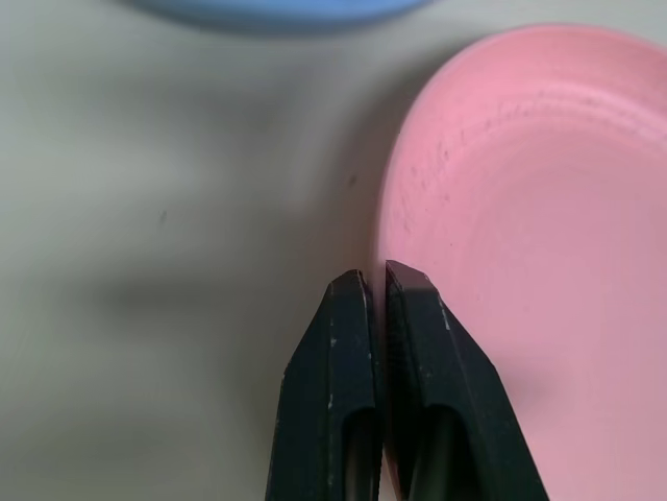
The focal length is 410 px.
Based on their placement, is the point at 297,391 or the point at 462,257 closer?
the point at 297,391

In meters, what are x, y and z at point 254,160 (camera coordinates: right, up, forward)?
(-0.022, 0.027, 0.123)

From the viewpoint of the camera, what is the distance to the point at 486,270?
0.124m

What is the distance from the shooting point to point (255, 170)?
12.2cm

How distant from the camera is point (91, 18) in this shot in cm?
11.9

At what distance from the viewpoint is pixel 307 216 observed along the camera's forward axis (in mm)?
122

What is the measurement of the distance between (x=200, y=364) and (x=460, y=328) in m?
0.064

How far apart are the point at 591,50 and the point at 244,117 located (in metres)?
0.126

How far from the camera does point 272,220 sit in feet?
0.391

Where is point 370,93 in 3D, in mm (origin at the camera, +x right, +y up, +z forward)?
(14, 53, 138)

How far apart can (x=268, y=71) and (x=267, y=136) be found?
0.022 meters

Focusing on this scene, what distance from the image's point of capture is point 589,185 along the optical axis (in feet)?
0.485

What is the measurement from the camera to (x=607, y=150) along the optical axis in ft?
0.509

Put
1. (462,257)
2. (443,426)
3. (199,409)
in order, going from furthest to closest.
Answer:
1. (462,257)
2. (199,409)
3. (443,426)

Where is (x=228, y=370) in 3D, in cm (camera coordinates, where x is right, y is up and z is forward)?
(-2.5, -3.0, 10.2)

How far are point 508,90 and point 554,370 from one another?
0.303 feet

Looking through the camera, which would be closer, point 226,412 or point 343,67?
point 226,412

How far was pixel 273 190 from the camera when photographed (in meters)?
0.122

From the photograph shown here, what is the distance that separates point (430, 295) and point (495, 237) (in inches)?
2.44

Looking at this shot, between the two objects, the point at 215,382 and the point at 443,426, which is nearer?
the point at 443,426

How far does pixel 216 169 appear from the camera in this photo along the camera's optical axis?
12.0 centimetres

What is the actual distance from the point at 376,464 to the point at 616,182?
14.7cm

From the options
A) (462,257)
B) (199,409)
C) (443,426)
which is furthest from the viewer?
(462,257)
